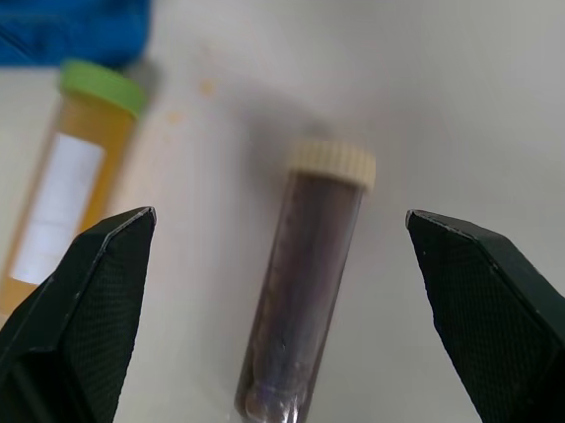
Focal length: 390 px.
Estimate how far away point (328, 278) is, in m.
0.142
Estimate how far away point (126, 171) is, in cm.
17.5
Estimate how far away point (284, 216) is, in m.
0.149
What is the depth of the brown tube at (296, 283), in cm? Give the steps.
Real span ≈ 2.7 cm
Endpoints: (265, 276), (337, 292)
Span in pixels = √((337 - 265)² + (292 - 276)²) = 74 px
Depth = focal length · real span / span in pixels = 390 · 2.7 / 74 = 14.2 cm
